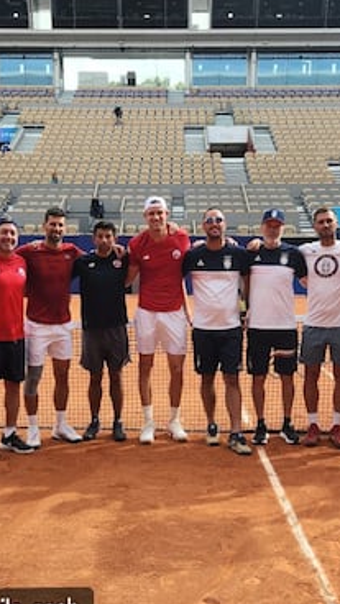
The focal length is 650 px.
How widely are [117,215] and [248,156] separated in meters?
8.97

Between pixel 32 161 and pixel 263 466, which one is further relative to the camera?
pixel 32 161

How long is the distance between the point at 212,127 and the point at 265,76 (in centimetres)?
819

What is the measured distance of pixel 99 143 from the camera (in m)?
33.9

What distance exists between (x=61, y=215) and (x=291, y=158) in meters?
27.3

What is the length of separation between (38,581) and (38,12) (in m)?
39.2

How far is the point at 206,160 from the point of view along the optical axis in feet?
104

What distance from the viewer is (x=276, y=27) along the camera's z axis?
38035 mm

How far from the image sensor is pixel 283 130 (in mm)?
35249

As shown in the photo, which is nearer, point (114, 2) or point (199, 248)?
point (199, 248)

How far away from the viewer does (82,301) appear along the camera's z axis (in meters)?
6.58

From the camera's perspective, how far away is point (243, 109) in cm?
3783

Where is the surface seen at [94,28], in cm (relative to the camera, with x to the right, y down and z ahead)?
(-427, -1525, 3811)

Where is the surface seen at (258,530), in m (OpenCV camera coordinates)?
(0.65, 1.67, 4.59)

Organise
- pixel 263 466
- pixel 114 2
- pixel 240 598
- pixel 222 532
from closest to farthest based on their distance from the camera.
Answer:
pixel 240 598 → pixel 222 532 → pixel 263 466 → pixel 114 2

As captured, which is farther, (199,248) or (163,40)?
(163,40)

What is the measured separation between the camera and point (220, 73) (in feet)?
136

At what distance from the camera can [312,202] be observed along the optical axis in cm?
2776

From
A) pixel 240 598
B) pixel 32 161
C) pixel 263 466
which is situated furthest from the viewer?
pixel 32 161

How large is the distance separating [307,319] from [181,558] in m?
3.13

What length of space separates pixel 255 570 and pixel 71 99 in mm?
39877

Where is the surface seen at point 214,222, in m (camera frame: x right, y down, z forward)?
(0.41, -0.74, 6.19)

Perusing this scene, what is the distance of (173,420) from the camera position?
22.5ft
